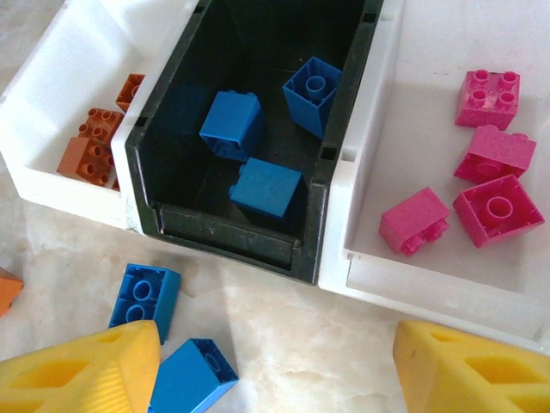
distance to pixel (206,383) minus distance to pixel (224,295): -1.9 in.
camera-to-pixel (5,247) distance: 11.3 in.
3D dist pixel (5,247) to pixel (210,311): 7.9 in.
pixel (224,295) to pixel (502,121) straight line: 8.5 in.
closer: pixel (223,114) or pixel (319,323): Pixel (319,323).
